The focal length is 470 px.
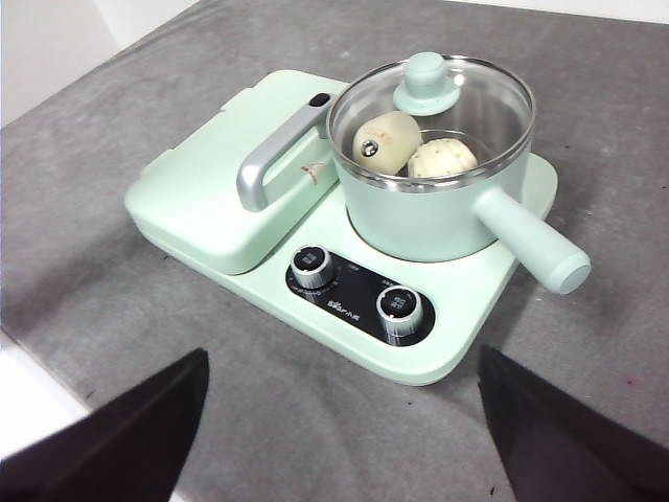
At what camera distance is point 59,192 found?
61.8 cm

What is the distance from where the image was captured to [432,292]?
0.362 meters

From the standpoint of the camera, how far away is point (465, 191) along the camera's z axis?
0.324 m

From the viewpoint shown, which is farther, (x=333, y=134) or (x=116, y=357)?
(x=116, y=357)

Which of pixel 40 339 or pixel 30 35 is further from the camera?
pixel 30 35

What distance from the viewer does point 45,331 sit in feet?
1.555

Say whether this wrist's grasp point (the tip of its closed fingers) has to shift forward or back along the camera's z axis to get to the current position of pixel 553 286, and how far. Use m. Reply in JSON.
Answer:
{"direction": "forward", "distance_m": 0.169}

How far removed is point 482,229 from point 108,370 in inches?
13.84

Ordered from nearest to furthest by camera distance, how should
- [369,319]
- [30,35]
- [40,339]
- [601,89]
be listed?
[369,319] → [40,339] → [601,89] → [30,35]

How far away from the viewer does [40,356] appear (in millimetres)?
456

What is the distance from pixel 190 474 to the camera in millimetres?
361

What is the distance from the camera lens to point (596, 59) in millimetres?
605

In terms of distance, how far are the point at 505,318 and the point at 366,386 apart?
13.0cm

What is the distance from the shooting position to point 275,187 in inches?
16.14

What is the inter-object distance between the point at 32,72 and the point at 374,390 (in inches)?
50.24

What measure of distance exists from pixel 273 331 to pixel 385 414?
12.8 centimetres

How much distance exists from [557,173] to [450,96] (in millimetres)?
213

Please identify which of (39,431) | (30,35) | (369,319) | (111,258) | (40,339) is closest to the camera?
(369,319)

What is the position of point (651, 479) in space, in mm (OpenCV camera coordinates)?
(44, 33, 67)

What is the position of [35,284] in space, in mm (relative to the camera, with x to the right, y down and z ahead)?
(-337, 39, 518)

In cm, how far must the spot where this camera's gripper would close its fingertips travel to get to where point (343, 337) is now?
23.1

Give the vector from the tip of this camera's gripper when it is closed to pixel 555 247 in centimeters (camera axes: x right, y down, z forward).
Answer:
(12.9, -3.1, 16.7)

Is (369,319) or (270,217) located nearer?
(369,319)

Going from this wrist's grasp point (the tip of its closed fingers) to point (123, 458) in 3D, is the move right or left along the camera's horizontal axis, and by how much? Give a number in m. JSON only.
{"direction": "left", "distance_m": 0.040}

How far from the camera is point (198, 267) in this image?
431mm

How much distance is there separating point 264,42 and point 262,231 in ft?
1.696

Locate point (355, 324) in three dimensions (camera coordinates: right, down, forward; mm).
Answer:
(10, 57, 355)
